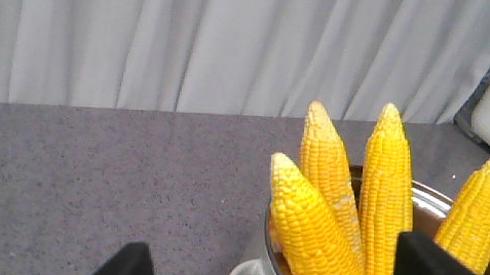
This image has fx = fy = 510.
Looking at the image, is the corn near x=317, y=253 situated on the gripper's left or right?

With the gripper as reference, the corn near x=317, y=253 sits to the right.

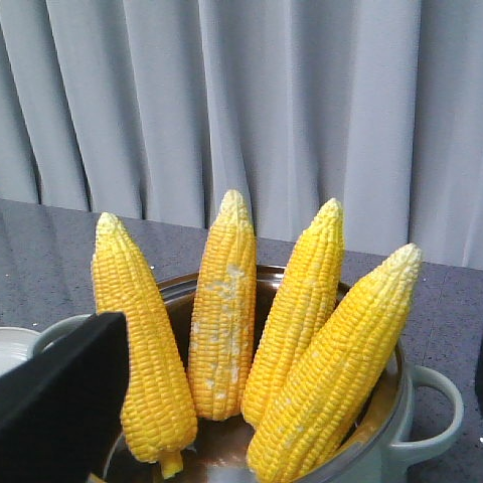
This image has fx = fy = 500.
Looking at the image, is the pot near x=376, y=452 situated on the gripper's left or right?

With the gripper as reference, the pot near x=376, y=452 sits to the right.

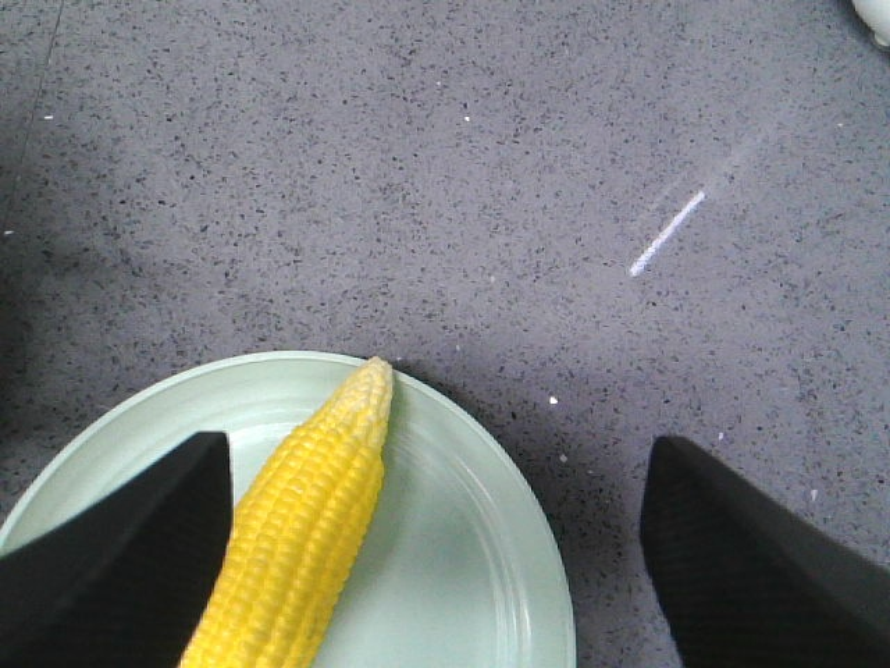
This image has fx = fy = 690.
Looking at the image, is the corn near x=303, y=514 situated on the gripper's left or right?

With the gripper as reference, the corn near x=303, y=514 sits to the left.

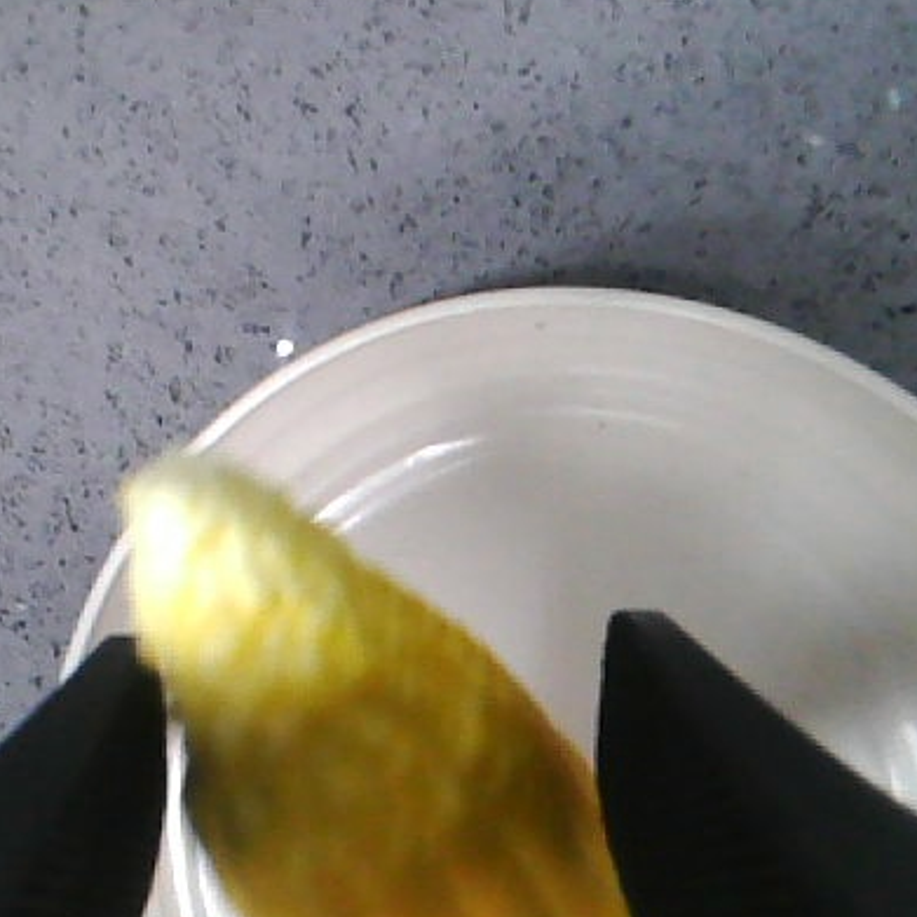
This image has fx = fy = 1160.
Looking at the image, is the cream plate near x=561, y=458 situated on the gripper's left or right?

With the gripper as reference, the cream plate near x=561, y=458 sits to the right.

